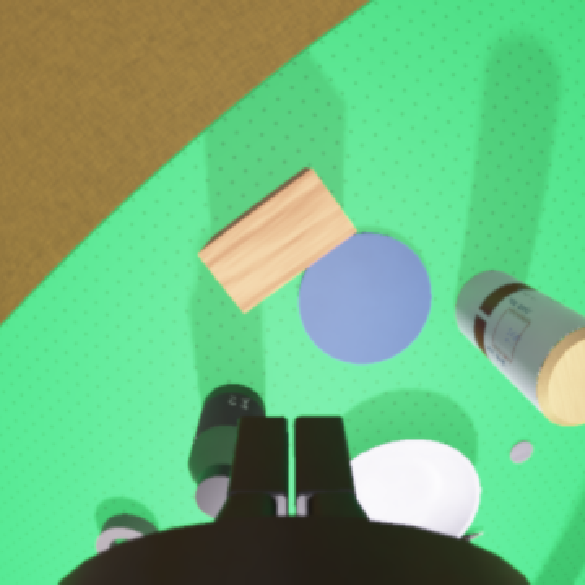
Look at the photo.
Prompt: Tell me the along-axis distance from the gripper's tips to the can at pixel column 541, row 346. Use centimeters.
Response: 11.7 centimeters

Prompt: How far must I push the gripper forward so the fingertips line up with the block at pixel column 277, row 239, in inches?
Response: 6.9 inches

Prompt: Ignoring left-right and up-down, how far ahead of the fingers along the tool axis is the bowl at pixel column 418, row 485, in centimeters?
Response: 22.6 centimeters

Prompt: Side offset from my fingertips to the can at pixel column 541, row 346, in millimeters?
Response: Right by 121 millimeters

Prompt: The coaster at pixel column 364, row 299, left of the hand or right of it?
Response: Right

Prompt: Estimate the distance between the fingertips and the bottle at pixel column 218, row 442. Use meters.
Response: 0.191 meters

